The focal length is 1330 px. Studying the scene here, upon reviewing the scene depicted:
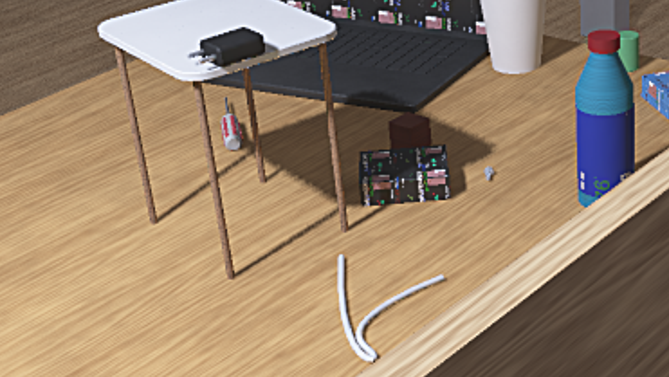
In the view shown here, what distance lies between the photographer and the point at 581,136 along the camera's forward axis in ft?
4.167

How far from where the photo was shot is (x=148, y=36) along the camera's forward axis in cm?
124.1

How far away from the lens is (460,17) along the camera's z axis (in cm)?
172.1

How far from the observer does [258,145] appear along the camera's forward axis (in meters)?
1.410

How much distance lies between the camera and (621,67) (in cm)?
124.0

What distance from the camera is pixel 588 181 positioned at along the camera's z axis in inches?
50.53

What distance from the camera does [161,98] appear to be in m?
1.678

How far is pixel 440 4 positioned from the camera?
5.678 ft

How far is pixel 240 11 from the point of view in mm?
1281
